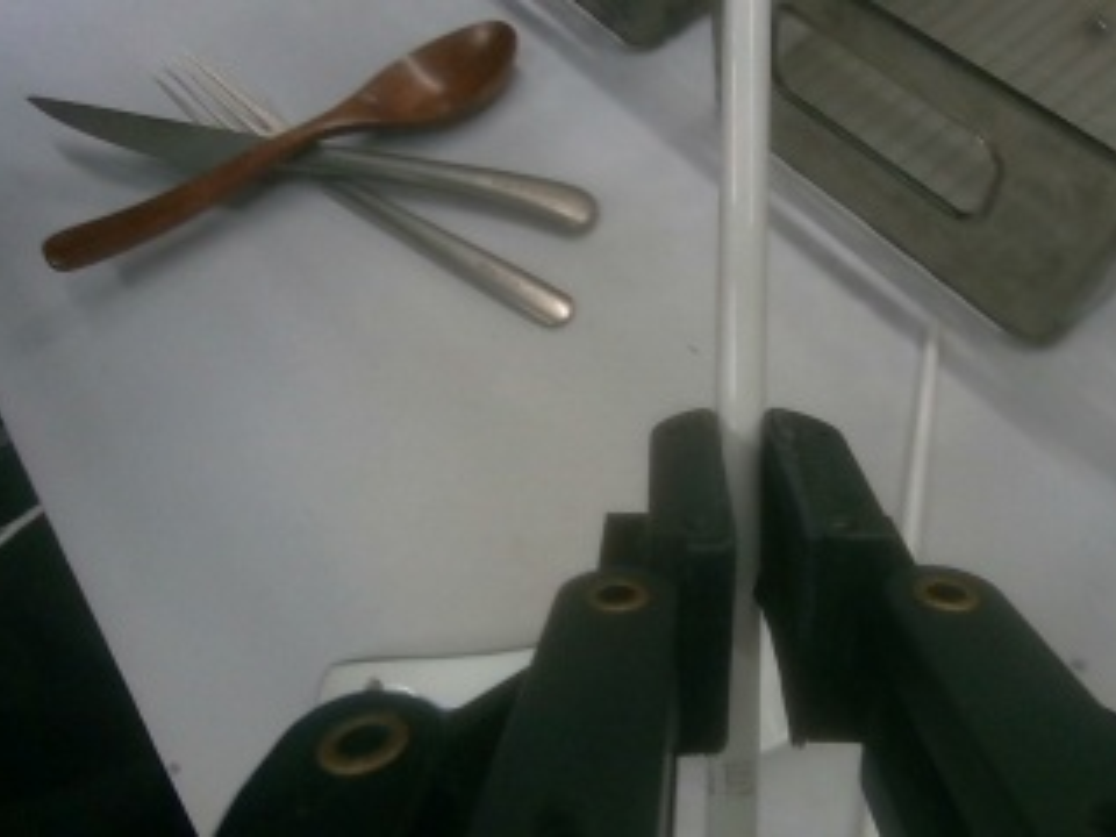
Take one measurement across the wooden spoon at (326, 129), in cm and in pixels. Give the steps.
Actual size ≈ 17.8 cm
Endpoints: (46, 250), (514, 50)
Apparent size = sqrt((514 - 46)^2 + (250 - 50)^2) = 509 px
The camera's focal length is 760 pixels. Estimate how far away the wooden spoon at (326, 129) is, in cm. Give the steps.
Depth = focal length * actual size / apparent size = 760 * 17.8 / 509 = 26.6 cm
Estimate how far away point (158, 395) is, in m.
0.252
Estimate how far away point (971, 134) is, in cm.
20.2
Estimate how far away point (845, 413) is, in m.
0.227
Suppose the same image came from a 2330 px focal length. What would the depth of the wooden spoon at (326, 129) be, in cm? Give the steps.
Depth = focal length * actual size / apparent size = 2330 * 17.8 / 509 = 81.5 cm
